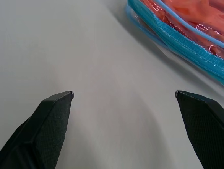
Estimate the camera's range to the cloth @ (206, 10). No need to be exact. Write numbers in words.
Sixteen centimetres.

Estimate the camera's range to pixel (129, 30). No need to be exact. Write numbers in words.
Twenty centimetres.

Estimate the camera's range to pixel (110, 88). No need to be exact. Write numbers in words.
Sixteen centimetres.

